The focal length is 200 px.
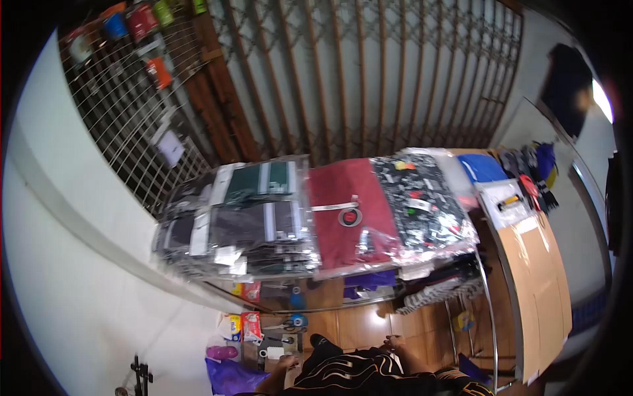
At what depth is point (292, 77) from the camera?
49.15 inches

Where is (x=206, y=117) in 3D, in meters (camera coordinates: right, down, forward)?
(-0.903, -0.721, 1.437)

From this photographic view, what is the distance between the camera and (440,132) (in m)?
1.592

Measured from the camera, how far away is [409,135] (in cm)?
164.0

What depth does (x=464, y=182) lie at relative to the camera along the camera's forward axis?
789mm

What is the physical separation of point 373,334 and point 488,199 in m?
1.188

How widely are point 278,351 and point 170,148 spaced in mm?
1201

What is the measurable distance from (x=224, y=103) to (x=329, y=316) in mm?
1798

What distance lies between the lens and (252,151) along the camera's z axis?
1785mm

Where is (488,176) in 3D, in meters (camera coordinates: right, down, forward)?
(0.995, -0.148, 0.813)

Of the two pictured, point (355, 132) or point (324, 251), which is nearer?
point (324, 251)

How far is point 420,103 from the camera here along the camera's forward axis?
4.474ft

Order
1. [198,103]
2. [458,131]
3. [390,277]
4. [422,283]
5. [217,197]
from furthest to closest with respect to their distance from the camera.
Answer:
[458,131] > [198,103] > [390,277] > [422,283] > [217,197]

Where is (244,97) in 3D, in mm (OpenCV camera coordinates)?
(-530, -815, 1356)

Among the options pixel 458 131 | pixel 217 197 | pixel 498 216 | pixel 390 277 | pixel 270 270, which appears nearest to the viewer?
pixel 217 197

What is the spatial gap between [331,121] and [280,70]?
59.5 cm

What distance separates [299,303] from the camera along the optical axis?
1436 mm

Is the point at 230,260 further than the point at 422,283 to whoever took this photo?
No

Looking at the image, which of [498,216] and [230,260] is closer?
[230,260]

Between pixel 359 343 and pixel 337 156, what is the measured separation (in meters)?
1.643

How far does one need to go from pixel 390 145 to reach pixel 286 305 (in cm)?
164.7

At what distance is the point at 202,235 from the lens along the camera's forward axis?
0.421 meters

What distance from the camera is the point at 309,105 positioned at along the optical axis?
4.789ft
